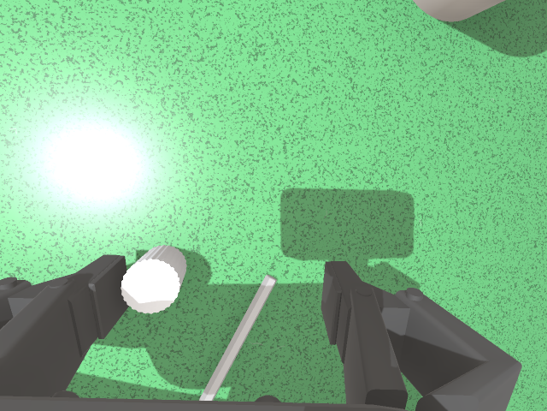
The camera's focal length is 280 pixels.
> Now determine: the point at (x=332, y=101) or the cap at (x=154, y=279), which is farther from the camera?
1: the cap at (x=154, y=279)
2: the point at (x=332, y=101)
2
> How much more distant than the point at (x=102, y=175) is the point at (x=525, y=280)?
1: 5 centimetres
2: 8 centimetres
1
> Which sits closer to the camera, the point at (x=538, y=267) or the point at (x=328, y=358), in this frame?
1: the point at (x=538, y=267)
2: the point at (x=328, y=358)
2
